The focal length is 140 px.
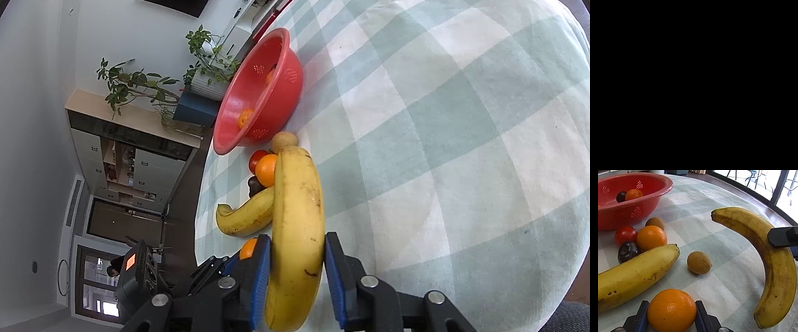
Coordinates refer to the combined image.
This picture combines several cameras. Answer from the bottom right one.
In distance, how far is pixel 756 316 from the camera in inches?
4.14

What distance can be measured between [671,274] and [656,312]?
0.065 m

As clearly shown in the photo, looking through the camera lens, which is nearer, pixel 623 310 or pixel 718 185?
pixel 623 310

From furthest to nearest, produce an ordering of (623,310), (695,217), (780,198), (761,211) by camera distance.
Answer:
(780,198), (761,211), (695,217), (623,310)

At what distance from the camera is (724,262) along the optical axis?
0.181 metres

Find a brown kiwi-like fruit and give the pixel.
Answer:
(655, 223)

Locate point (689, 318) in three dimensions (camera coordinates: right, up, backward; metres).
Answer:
(-0.005, -0.050, -0.094)

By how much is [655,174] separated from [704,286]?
23.9cm

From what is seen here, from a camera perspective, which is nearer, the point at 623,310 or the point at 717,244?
the point at 623,310

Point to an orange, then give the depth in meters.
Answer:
(671, 312), 0.089 meters

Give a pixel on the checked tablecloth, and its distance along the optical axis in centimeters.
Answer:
(720, 200), 33.1 centimeters

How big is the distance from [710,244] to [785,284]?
121mm

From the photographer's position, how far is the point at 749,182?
239.3 centimetres

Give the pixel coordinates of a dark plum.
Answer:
(621, 196)

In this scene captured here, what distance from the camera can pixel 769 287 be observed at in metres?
0.111

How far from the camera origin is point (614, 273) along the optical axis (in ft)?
0.341

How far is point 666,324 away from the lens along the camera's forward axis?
87 mm

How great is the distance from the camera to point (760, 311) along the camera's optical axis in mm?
104

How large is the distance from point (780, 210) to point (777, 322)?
86.83 inches

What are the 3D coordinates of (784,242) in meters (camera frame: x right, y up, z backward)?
(0.082, 0.011, -0.111)

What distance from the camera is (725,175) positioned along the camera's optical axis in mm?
2512
